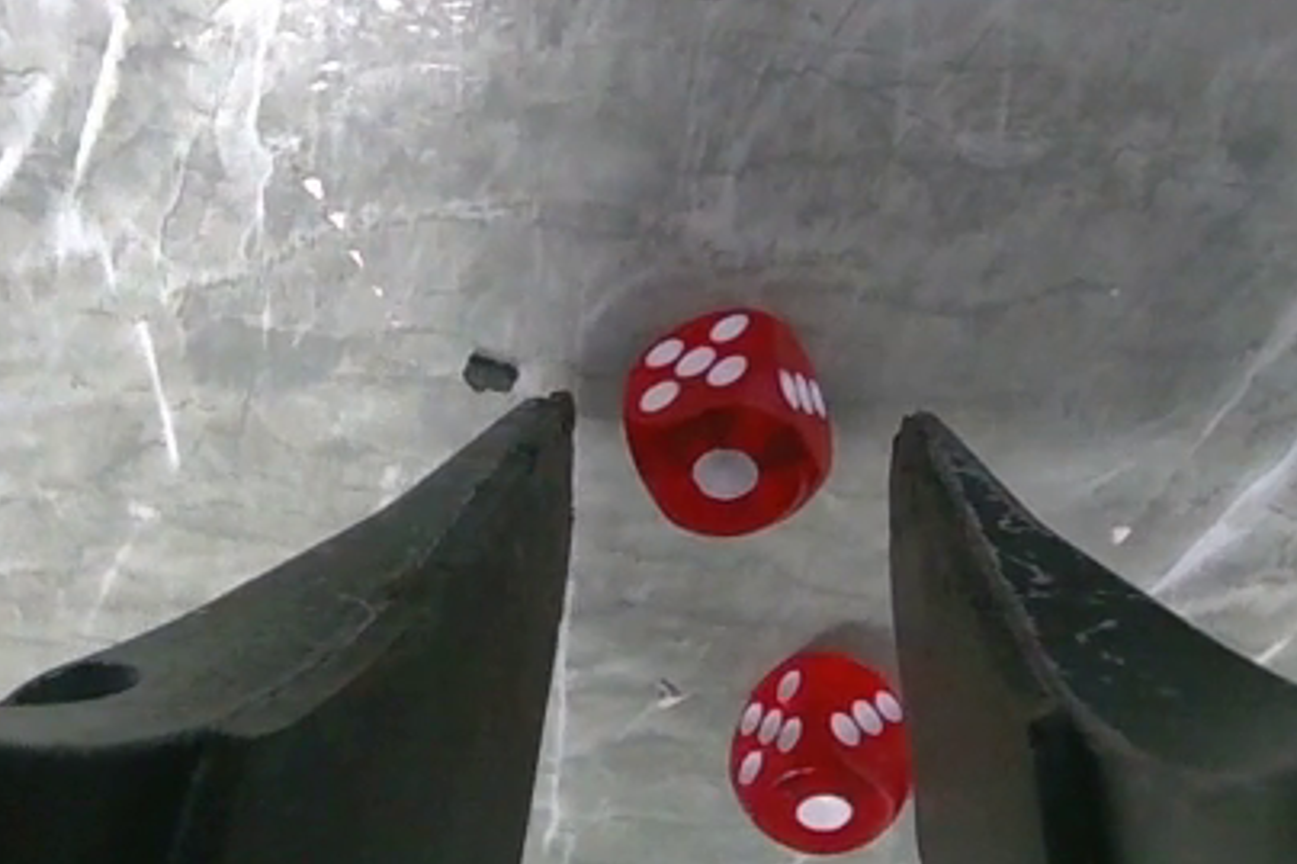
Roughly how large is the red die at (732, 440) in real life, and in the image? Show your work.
True size ≈ 2.3 cm
Endpoints: (689, 323), (764, 525)
Apparent size = sqrt((764 - 689)^2 + (525 - 323)^2) = 215 px
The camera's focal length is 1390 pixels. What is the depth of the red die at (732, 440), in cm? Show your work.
Distance from the camera = focal length * true size / apparent size = 1390 * 2.3 / 215 = 14.9 cm
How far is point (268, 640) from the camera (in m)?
0.083
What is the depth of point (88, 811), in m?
0.047
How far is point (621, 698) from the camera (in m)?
0.183
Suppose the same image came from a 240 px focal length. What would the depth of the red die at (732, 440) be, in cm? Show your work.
Distance from the camera = focal length * true size / apparent size = 240 * 2.3 / 215 = 2.6 cm
